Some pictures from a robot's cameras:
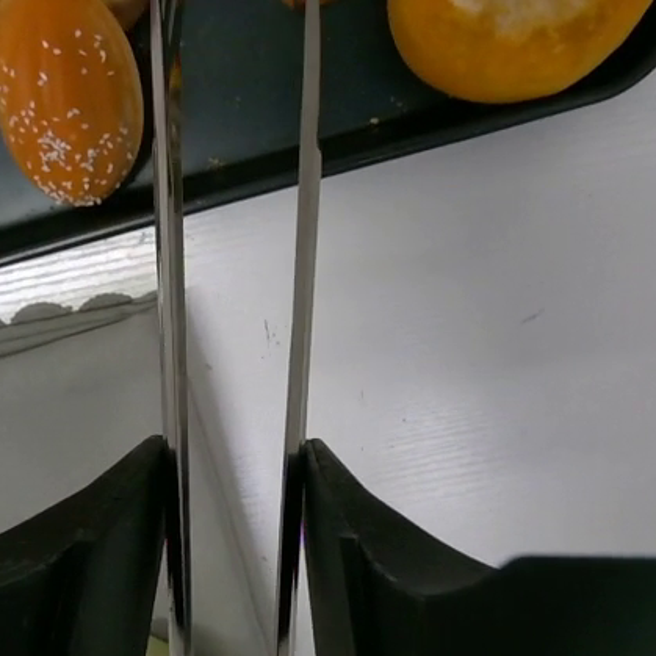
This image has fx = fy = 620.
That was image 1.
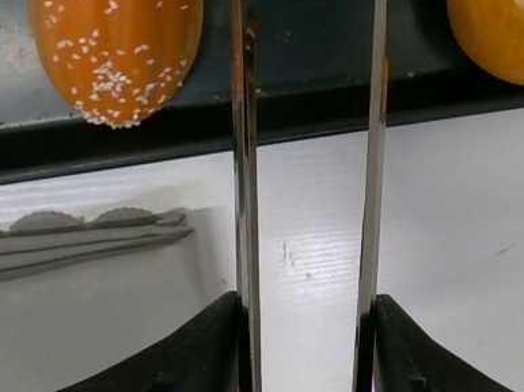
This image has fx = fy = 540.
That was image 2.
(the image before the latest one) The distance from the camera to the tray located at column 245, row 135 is 0.26 m.
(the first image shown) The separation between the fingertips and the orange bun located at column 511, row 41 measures 0.18 m.
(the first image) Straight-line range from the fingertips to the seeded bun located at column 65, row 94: 0.14 m.
